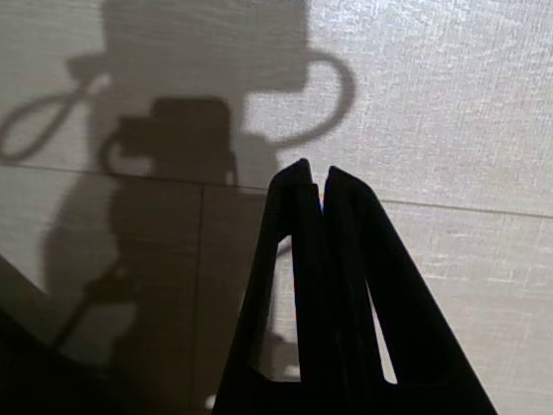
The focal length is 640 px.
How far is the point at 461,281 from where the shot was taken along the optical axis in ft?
1.531

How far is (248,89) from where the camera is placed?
416 millimetres

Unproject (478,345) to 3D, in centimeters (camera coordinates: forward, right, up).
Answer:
(48.7, 15.3, -10.4)

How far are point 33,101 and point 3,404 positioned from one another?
195 millimetres

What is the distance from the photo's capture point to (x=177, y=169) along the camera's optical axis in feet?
1.435

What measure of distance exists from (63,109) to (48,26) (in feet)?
0.176

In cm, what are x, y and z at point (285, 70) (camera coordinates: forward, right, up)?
(41.0, 0.6, 8.7)

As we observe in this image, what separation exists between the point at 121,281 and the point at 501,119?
0.289 meters

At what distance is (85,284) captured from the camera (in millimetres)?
474

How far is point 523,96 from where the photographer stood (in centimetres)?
41.4

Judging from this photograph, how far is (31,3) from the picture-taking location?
1.302ft

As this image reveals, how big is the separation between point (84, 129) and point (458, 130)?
0.812 ft

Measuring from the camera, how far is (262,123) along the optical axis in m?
0.424

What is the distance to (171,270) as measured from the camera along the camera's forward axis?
1.536 feet

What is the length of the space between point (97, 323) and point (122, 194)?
10.9 cm

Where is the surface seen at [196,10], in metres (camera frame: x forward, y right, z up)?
(0.397, -0.050, 0.122)

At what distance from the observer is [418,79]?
411 millimetres

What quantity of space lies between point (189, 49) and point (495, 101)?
0.200 meters
